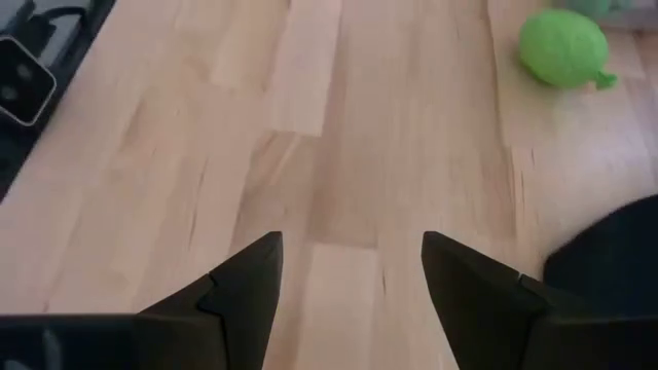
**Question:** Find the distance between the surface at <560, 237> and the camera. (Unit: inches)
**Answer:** 8.9 in

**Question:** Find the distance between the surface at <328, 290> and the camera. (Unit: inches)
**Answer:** 8.0 in

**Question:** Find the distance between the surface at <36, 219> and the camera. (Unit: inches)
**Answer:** 8.2 in

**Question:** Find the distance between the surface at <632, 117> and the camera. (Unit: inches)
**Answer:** 10.6 in

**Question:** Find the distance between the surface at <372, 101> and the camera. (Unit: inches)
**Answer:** 10.2 in

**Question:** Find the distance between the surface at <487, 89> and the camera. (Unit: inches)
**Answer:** 10.7 in

